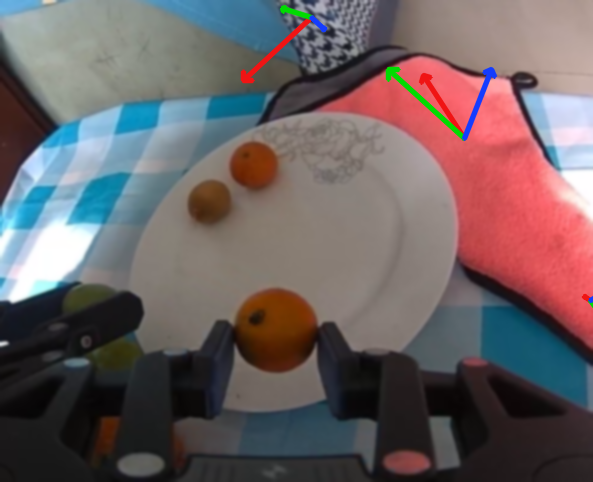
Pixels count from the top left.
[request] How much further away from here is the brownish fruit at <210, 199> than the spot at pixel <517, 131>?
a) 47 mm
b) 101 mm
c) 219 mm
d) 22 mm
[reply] a)
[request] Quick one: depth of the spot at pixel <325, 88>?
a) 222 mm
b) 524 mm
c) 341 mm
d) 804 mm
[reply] c)
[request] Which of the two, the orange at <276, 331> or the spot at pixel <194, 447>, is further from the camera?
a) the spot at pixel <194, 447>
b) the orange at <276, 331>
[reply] a)
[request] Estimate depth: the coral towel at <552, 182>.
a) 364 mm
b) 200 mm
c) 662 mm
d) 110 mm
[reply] b)
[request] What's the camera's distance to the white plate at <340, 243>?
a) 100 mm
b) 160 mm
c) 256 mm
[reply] c)
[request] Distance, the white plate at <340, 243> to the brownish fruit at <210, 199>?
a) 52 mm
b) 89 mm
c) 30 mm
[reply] b)
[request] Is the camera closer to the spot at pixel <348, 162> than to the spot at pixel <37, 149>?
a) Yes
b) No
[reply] a)
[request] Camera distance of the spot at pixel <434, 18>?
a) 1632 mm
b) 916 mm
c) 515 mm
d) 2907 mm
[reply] b)
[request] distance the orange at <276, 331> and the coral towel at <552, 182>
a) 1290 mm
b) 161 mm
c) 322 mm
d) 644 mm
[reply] b)
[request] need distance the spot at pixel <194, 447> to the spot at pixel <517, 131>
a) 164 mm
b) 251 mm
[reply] b)
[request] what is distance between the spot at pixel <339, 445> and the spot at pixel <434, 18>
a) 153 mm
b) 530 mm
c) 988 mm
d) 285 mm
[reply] c)
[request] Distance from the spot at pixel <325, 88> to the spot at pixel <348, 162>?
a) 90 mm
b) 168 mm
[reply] a)
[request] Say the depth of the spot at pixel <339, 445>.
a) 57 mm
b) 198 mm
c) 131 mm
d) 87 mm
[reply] b)
